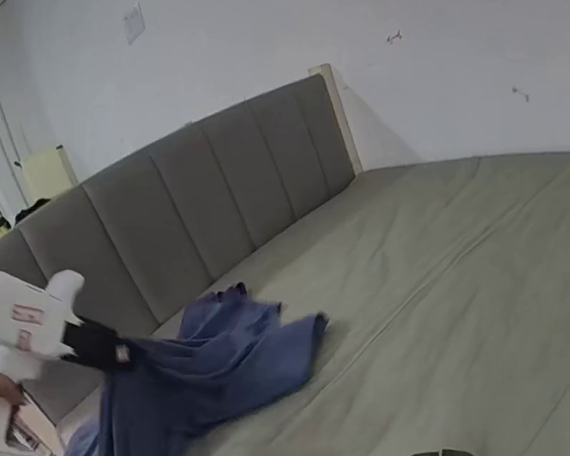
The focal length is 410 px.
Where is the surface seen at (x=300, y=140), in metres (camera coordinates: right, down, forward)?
(0.035, -0.253, 1.192)

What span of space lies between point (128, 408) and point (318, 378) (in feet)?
0.814

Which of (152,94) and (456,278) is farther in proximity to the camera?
(152,94)

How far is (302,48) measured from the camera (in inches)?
52.55

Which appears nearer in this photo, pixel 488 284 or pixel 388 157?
pixel 488 284

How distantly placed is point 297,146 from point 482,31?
598 mm

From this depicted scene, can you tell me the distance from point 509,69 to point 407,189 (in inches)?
16.58

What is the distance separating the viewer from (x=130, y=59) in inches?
83.62

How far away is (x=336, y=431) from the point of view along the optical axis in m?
0.408

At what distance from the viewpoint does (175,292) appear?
3.069 ft

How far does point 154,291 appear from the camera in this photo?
90.0cm

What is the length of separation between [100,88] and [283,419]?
2.689 meters

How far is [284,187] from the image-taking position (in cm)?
115.2

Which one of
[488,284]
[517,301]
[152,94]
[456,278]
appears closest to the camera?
[517,301]

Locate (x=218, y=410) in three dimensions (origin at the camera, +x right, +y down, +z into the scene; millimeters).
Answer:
(-103, 237, 522)

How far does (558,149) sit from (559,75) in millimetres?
206

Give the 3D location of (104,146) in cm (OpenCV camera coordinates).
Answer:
(-135.8, -60.6, 290.0)

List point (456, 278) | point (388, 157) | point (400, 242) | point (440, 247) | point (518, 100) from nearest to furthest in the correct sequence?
point (456, 278), point (440, 247), point (400, 242), point (518, 100), point (388, 157)

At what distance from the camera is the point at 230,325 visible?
713 millimetres

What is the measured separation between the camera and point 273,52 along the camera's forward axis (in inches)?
56.31

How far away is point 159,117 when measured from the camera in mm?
2156

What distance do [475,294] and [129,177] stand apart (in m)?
0.732
